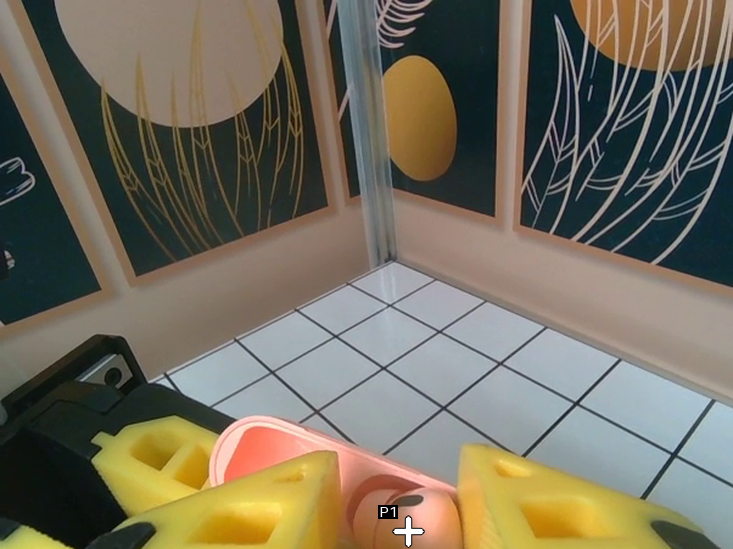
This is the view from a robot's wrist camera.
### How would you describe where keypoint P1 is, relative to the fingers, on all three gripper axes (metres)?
To bring the fingertips to keypoint P1, the gripper must move 0.001 meters right, 0.002 meters down and 0.011 meters back.

